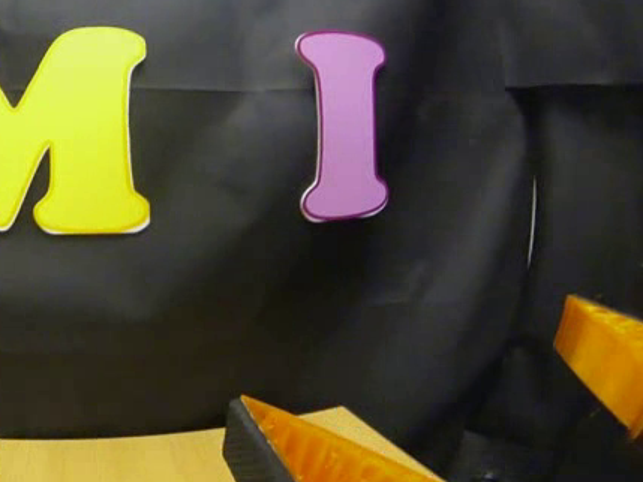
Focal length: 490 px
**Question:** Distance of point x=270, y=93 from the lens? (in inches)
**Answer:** Approx. 24.4 inches

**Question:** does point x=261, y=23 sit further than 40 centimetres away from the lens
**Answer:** Yes

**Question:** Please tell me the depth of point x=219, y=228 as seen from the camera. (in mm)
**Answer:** Approx. 604 millimetres

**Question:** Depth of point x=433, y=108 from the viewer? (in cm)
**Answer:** Approx. 77.6 centimetres

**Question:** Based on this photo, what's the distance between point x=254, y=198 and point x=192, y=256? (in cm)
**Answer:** Approx. 11.7 centimetres

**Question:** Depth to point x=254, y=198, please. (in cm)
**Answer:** Approx. 62.0 centimetres

